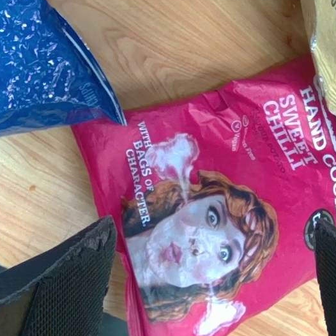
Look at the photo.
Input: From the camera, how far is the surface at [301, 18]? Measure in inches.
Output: 13.1 inches
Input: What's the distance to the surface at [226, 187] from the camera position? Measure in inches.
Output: 11.2 inches
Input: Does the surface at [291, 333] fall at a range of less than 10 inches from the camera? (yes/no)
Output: No
